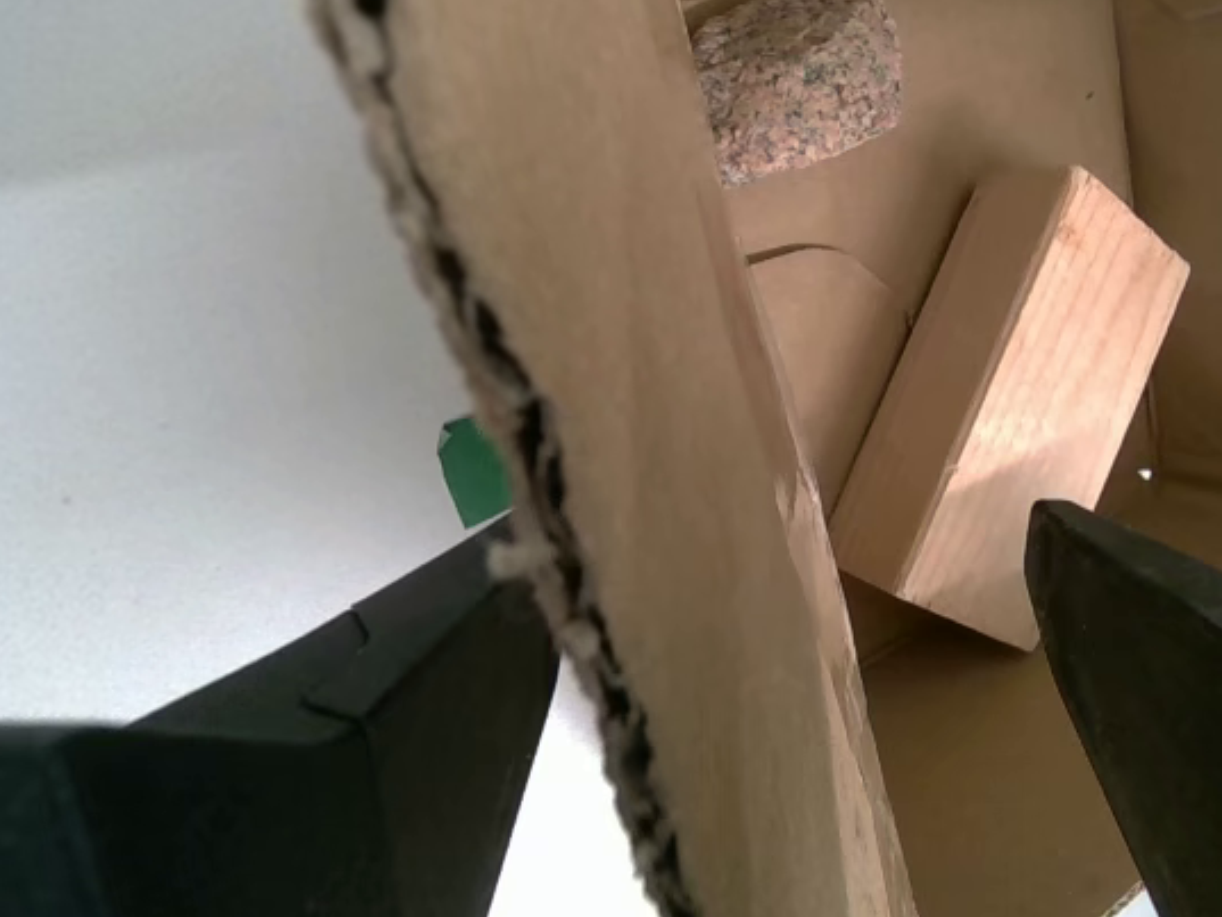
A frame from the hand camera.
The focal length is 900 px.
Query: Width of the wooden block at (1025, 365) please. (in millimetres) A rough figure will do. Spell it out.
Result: Sixty-four millimetres
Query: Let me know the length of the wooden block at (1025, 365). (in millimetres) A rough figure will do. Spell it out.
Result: One hundred eighteen millimetres
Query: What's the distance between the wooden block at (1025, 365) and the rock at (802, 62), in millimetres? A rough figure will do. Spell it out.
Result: Ninety-four millimetres
